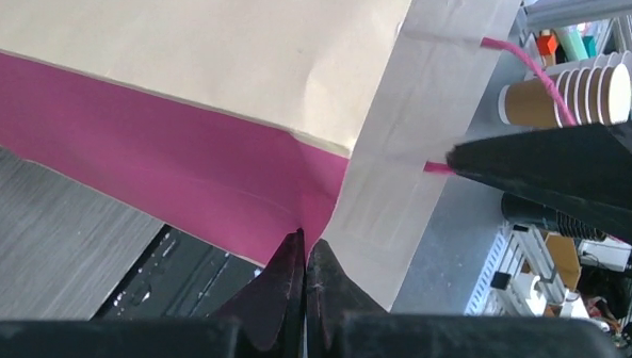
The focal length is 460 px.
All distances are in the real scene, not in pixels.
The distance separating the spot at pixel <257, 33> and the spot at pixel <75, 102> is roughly 0.056 meters.
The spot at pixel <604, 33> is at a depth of 1.049 meters.
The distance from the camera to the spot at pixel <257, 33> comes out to 0.095 meters.
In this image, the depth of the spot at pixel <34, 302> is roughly 0.303 meters.
